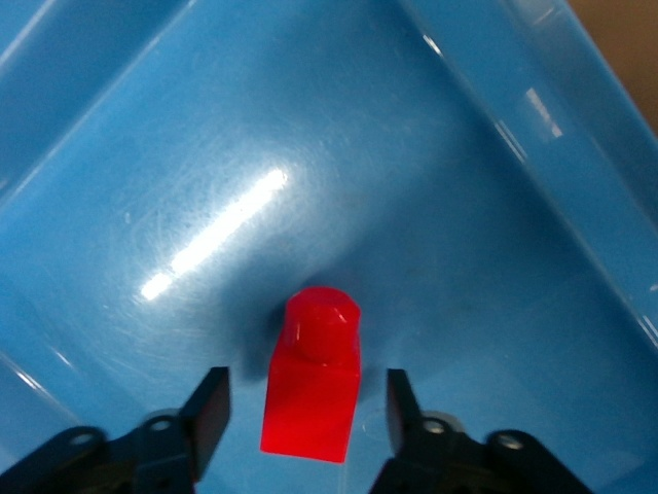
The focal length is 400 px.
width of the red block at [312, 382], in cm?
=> 3.1 cm
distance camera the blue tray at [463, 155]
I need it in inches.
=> 5.7 in
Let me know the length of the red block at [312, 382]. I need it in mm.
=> 61 mm
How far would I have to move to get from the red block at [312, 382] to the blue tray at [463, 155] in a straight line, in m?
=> 0.096 m
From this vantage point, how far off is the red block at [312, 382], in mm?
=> 135 mm
